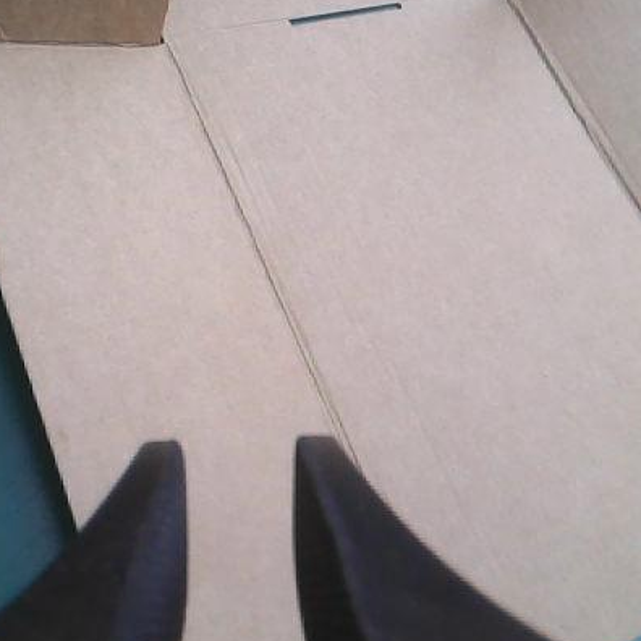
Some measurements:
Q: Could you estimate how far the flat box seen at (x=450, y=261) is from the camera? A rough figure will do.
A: 32 centimeters
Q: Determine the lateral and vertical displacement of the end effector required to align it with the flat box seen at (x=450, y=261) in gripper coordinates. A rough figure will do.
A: right 9 centimeters / down 3 centimeters
